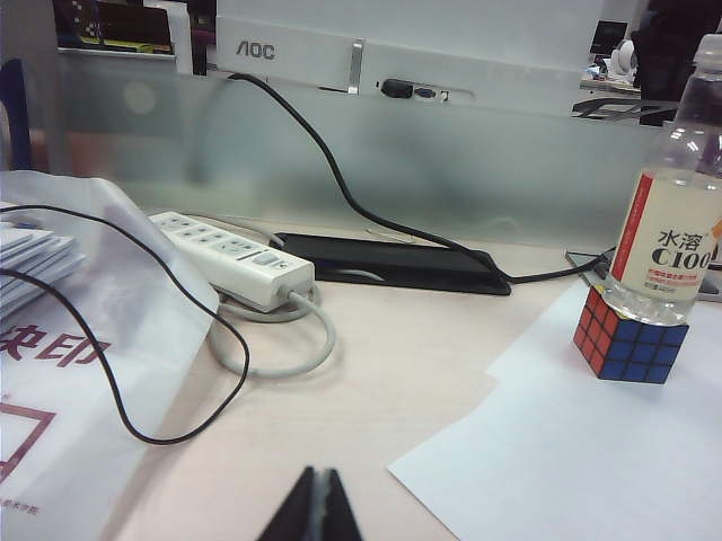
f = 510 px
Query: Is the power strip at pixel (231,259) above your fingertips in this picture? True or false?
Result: true
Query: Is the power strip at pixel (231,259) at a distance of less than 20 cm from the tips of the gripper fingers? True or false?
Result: false
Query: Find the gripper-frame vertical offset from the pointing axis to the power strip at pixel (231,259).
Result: down: 12.6 cm
